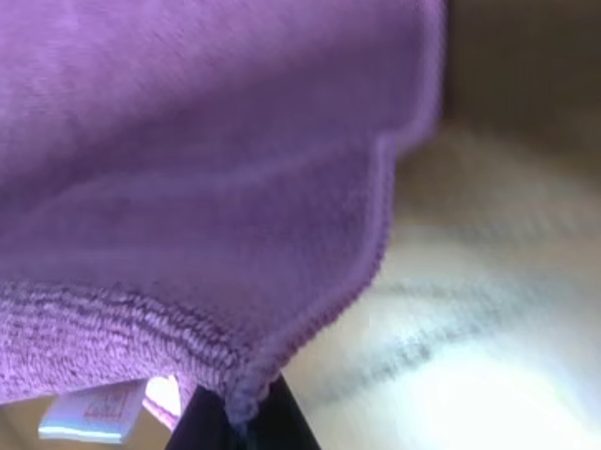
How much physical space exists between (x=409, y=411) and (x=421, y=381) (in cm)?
1.1

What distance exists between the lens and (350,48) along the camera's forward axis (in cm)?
15.3

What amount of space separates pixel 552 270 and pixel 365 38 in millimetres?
77

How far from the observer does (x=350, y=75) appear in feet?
0.506

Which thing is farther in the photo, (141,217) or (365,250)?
(141,217)

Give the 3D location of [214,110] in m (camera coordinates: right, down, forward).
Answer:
(-0.029, -0.039, 0.178)

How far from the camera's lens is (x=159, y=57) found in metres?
0.184

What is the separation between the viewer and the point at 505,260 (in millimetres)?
145

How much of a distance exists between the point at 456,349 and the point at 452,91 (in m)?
0.070

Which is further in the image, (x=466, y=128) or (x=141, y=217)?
(x=141, y=217)

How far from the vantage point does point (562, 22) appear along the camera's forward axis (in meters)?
0.128

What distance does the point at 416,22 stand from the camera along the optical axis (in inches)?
5.61

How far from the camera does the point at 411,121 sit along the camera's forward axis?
14.8 centimetres

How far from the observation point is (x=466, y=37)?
0.453 feet

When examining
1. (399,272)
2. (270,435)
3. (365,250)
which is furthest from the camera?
(399,272)

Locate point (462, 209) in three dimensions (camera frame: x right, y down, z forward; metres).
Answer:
(0.042, -0.004, 0.147)

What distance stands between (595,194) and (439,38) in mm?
52

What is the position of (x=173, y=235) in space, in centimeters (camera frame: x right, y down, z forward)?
(-3.9, 0.3, 16.3)

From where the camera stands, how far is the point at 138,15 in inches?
7.28

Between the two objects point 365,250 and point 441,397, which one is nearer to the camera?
point 365,250

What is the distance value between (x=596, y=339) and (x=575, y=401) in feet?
0.057

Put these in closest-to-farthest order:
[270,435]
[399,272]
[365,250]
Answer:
[270,435] → [365,250] → [399,272]

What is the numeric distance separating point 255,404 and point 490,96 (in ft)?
0.328
